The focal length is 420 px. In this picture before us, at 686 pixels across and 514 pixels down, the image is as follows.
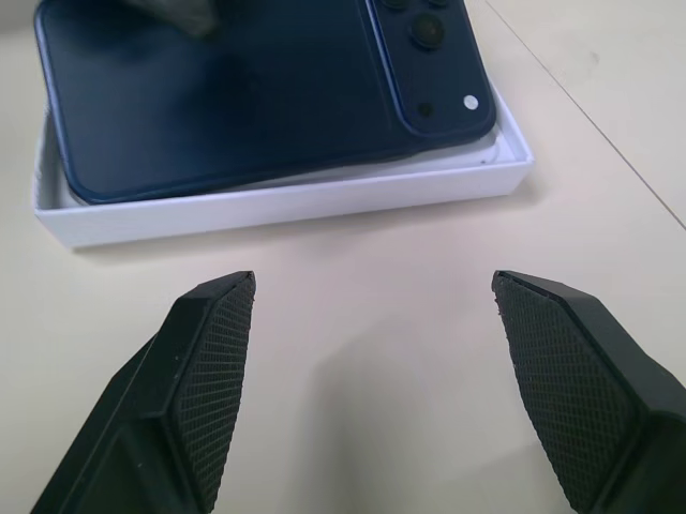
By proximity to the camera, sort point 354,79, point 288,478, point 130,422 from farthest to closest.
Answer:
point 354,79 → point 288,478 → point 130,422

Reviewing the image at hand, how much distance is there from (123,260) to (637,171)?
0.215 metres

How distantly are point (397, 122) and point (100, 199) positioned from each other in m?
0.108

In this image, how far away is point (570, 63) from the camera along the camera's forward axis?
221 millimetres

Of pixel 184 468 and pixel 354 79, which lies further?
pixel 354 79

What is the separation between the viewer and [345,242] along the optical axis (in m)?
0.151

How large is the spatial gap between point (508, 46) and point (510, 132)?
0.250 ft

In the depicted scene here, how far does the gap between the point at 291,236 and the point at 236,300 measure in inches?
2.60

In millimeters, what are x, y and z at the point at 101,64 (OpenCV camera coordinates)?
(-79, -64, 139)

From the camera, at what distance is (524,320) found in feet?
0.283

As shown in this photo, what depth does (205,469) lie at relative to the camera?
6.7 cm

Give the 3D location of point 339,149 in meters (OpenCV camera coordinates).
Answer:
(0.001, -0.040, 0.156)

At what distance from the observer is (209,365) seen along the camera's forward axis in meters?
0.070

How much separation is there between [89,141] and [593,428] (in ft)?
0.506

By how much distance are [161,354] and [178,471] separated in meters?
0.017

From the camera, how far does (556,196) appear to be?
175mm

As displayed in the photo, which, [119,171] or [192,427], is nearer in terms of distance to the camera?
[192,427]

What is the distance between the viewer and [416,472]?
11.6cm

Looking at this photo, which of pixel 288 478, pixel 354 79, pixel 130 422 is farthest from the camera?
pixel 354 79

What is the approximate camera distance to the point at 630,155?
192 millimetres

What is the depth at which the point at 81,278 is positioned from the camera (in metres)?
0.136

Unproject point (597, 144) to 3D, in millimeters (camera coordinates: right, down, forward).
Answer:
(120, -52, 193)

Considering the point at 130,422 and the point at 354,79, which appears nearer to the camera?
the point at 130,422
